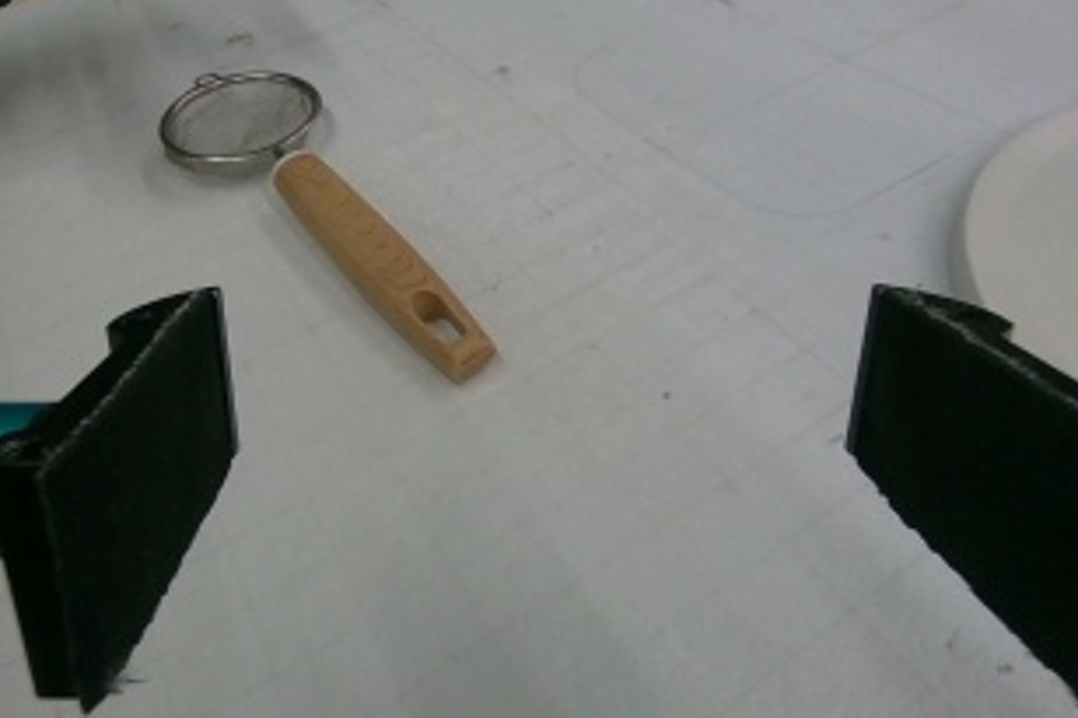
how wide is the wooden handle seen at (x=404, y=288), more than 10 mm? Yep.
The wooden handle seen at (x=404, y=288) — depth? 23.5 cm.
